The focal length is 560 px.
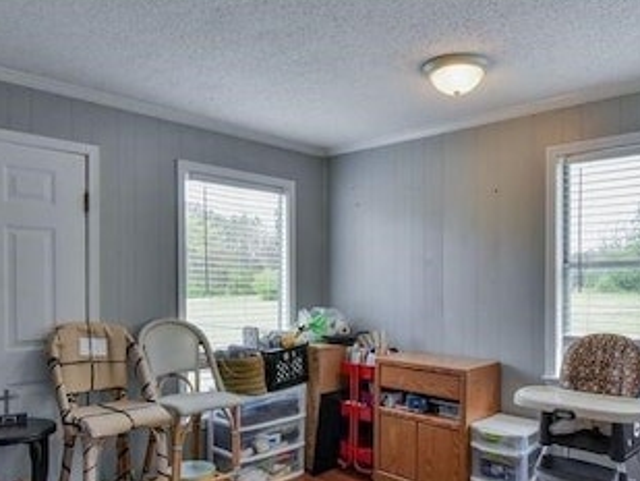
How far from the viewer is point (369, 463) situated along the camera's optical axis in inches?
144

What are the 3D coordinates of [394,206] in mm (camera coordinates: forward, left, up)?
(4092, -556, 232)

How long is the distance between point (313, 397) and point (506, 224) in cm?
172

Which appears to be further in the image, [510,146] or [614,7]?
[510,146]

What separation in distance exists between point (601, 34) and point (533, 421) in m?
2.07

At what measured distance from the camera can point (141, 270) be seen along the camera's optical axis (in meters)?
3.46

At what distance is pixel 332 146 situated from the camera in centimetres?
450

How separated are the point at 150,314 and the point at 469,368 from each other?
1.96 m

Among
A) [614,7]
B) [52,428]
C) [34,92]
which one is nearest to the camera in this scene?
[614,7]

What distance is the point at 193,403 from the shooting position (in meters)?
3.00

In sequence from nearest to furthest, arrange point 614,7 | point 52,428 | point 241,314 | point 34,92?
point 614,7
point 52,428
point 34,92
point 241,314

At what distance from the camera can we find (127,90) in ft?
10.8

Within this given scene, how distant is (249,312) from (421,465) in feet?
5.28

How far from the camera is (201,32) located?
2521 millimetres

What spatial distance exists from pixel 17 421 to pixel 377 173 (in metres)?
2.79

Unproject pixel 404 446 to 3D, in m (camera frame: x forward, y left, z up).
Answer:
(3.34, -0.54, -1.29)

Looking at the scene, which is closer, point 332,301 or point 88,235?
point 88,235

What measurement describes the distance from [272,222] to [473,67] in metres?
2.03

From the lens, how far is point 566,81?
295cm

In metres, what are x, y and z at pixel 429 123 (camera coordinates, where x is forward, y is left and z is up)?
(3.78, -0.74, 0.76)

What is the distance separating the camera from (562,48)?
2.55 metres

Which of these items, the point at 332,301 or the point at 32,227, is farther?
the point at 332,301

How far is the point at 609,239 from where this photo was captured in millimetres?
3008
